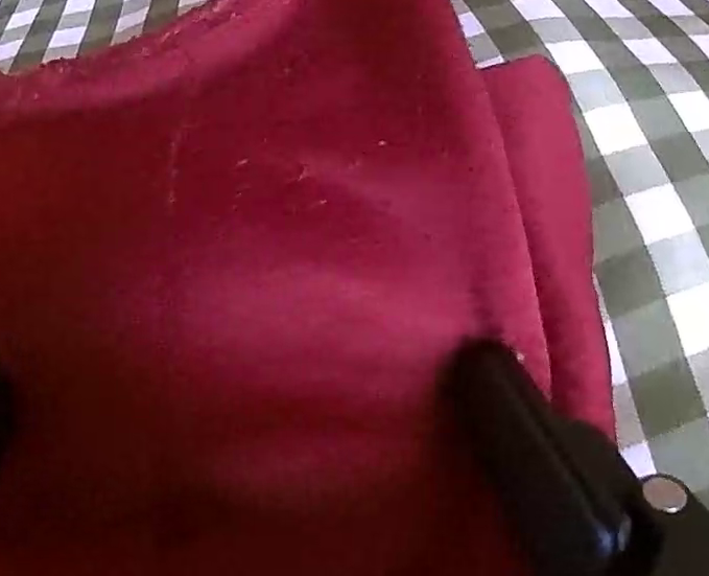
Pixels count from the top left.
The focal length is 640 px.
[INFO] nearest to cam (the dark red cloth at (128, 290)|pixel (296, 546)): Pixel (296, 546)
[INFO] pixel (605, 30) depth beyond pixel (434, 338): 7.0 cm
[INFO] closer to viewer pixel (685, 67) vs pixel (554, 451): Pixel (554, 451)
